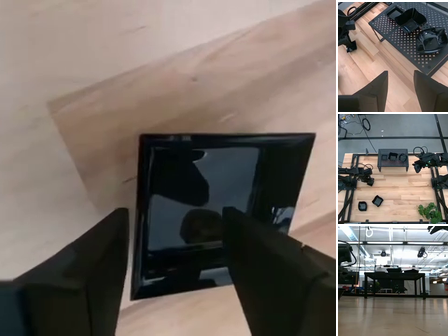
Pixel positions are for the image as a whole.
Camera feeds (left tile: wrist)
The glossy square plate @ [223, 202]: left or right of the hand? Hmm, right.
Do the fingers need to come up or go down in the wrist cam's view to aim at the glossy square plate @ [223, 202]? I'd say up.
